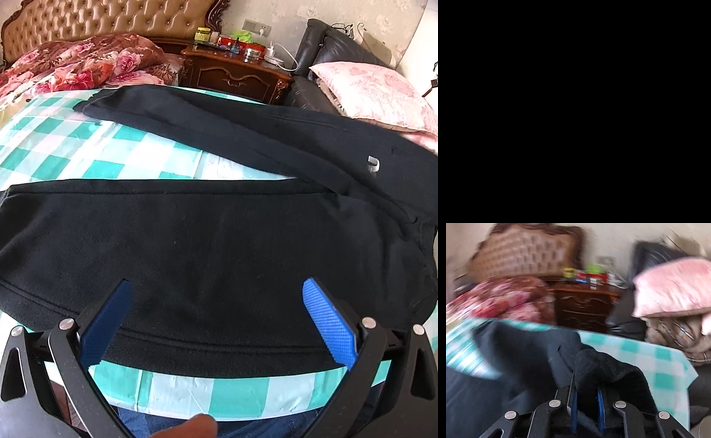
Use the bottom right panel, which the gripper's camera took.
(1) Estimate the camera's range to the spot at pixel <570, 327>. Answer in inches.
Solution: 47.6 in.
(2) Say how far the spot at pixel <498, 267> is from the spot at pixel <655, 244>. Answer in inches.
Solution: About 74.1 in.
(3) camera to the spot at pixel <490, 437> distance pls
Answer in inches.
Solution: I'd estimate 1.8 in.
